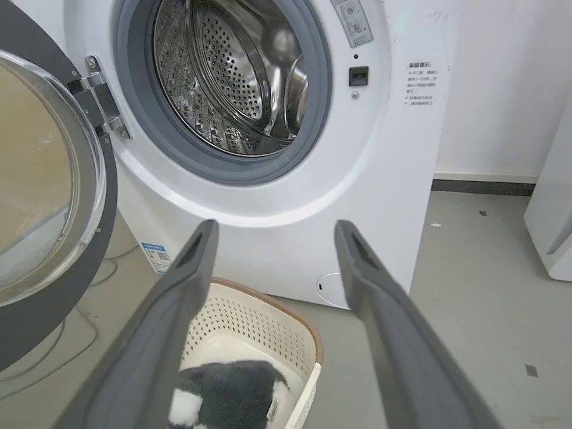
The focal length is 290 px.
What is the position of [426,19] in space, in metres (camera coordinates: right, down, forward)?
(0.139, -0.193, 0.290)

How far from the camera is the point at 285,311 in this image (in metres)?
0.499

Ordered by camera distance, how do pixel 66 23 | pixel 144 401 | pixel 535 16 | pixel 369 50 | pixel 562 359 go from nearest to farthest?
pixel 144 401 < pixel 369 50 < pixel 66 23 < pixel 562 359 < pixel 535 16

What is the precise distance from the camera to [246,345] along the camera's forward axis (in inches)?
23.94

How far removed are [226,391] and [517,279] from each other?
0.662 m

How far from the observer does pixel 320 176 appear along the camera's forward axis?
460 millimetres

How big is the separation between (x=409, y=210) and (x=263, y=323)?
334 mm

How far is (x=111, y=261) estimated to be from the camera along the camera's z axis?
2.907ft

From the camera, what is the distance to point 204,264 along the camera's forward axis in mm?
93

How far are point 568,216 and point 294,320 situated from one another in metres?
0.573

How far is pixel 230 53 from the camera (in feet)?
2.436

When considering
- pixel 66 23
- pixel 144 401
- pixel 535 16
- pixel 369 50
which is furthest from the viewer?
pixel 535 16

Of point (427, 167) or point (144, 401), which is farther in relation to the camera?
point (427, 167)

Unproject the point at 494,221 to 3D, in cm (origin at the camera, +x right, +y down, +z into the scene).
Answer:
(56.9, 2.0, 81.8)

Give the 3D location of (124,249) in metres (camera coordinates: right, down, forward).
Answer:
(-0.526, 0.116, 0.928)

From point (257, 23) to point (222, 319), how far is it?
68.6 cm

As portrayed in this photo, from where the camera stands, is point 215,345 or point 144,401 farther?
point 215,345

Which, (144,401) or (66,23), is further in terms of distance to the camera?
(66,23)

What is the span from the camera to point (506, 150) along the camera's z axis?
2.696ft

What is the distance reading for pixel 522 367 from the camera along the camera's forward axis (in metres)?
0.525

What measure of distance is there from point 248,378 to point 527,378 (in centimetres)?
48.1

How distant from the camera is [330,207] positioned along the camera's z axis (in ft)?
1.533

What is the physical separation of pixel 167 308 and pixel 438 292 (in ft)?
2.350
